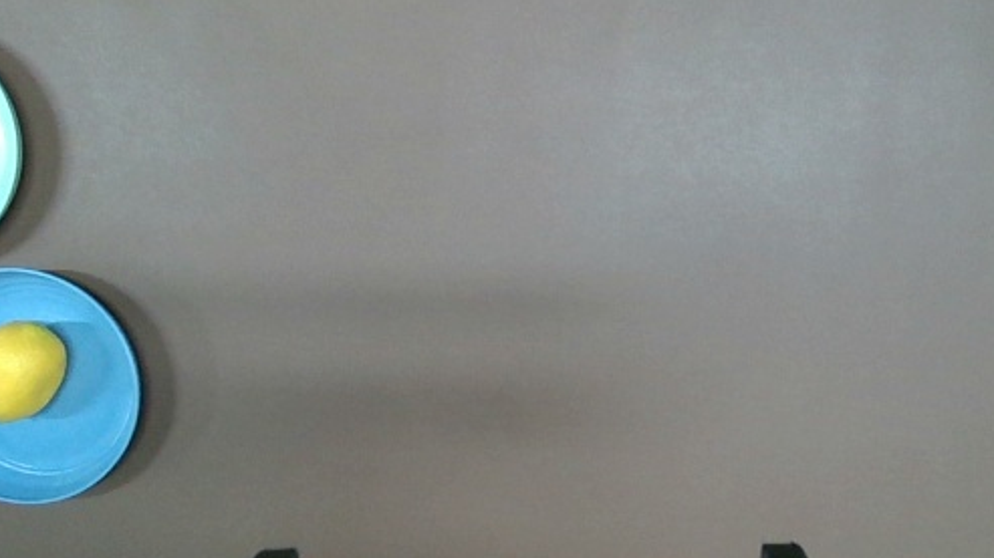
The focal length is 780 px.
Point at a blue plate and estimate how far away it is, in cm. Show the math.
Position in the image: (49, 456)
Endpoints: (38, 272), (38, 502)
Span in pixels = 502 - 272 = 230 px
True span ≈ 19.7 cm
Depth = focal length × true span / span in pixels = 780 × 19.7 / 230 = 66.8 cm
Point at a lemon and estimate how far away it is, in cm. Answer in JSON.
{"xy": [13, 371], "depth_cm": 60.9}
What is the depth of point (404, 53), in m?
0.620
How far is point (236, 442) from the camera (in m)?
0.662
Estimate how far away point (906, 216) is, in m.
0.616
